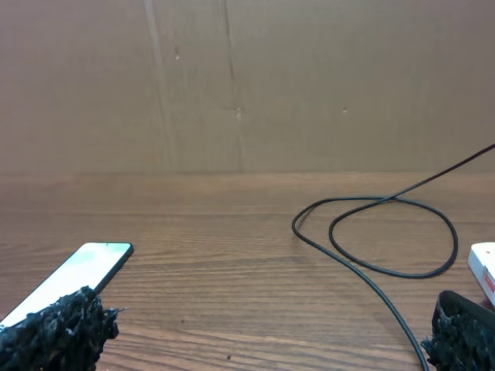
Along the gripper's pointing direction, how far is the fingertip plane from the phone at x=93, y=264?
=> 261 millimeters
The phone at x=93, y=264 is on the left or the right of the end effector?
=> left
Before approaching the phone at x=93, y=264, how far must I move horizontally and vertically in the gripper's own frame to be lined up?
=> 224 millimeters left, 191 millimeters down
